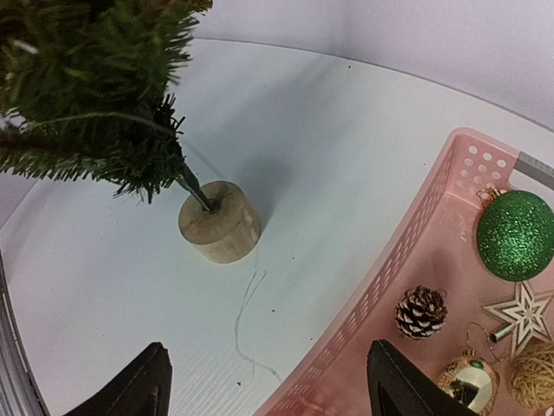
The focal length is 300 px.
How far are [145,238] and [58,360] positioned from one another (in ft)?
0.711

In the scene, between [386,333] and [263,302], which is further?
[263,302]

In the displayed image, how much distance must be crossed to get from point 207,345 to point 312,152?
0.818ft

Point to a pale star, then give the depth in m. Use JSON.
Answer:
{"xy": [518, 316], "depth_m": 0.187}

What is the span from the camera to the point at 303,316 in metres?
0.258

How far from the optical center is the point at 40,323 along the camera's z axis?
0.333 m

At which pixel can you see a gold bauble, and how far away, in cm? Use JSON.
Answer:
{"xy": [467, 380], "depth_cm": 15.1}

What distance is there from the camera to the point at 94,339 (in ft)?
0.977

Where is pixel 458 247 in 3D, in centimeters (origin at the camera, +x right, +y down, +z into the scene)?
(17.9, 3.7, 24.5)

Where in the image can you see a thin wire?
[237, 328]

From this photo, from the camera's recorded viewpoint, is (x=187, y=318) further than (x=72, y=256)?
No

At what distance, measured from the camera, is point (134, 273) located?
0.334 m

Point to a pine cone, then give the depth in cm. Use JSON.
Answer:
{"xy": [420, 311], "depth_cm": 19.3}

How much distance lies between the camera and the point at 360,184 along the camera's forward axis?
1.035 ft

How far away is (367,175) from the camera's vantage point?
0.319 meters

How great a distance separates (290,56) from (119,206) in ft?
1.281

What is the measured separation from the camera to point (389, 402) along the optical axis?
76 mm

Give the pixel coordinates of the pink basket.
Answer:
[415,243]

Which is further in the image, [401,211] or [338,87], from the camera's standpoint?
[338,87]

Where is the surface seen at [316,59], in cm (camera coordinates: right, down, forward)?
(7.9, -25.9, 47.0)

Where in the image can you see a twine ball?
[532, 373]

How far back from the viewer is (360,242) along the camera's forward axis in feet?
0.922

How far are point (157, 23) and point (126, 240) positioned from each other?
31.5 centimetres
